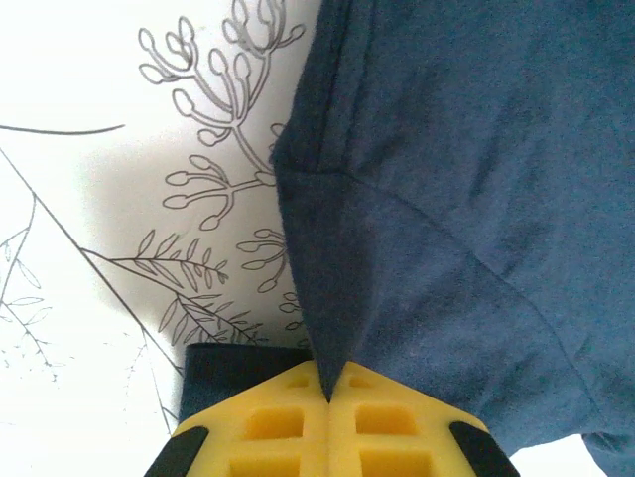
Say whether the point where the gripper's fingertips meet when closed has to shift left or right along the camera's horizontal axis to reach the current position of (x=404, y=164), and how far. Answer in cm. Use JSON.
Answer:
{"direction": "right", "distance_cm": 2.1}

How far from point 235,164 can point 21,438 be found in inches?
3.38

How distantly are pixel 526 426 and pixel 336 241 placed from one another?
129 millimetres

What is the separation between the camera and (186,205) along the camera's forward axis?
0.089 meters

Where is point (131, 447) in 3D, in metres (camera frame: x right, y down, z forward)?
(-0.053, 0.058, 0.107)

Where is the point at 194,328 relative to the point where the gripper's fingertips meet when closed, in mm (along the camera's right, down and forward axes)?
(-35, -11, 8)

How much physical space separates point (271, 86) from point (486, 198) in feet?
0.237

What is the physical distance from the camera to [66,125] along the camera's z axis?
0.247 ft

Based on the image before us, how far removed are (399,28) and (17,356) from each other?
0.386 feet

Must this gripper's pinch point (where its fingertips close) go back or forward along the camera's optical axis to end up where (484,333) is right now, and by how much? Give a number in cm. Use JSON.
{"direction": "forward", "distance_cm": 4.2}

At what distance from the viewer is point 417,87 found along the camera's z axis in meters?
0.100

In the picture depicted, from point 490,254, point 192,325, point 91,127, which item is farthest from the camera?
point 490,254

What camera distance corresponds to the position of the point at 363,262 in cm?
10.8

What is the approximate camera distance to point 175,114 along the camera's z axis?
3.22 inches

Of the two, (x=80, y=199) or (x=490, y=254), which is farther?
(x=490, y=254)

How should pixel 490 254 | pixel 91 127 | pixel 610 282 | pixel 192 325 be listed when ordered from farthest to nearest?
pixel 610 282 > pixel 490 254 > pixel 192 325 > pixel 91 127

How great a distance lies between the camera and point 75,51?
72 millimetres

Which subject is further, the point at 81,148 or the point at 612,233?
the point at 612,233

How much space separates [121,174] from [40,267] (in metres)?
0.027

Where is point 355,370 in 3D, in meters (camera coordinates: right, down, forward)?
(0.008, 0.029, 0.085)

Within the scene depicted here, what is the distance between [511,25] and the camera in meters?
0.103

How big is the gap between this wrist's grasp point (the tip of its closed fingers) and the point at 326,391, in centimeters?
2.0

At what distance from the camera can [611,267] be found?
152mm

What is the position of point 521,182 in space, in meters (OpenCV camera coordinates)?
(0.063, -0.018, 0.121)

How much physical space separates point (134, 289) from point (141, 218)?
1.8 centimetres

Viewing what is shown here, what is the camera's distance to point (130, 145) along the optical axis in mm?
81

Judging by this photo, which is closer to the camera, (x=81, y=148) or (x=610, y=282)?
(x=81, y=148)
